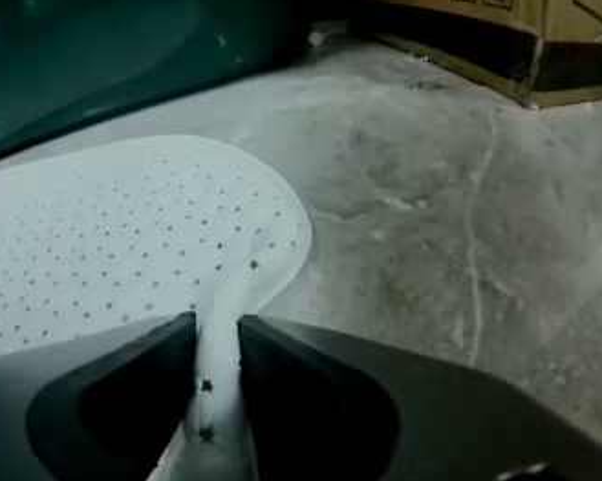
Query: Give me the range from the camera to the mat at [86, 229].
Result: 137mm, roughly.
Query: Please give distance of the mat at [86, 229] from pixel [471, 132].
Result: It comes to 304mm.
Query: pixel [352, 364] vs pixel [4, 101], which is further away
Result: Pixel [4, 101], it's more distant.
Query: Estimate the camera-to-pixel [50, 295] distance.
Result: Around 114mm.
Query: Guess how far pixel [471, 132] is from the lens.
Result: I'd estimate 223mm.
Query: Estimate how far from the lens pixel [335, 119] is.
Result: Somewhere near 251mm.
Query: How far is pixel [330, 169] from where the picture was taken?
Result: It's 199mm away.
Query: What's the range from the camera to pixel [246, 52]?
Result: It's 316mm away.
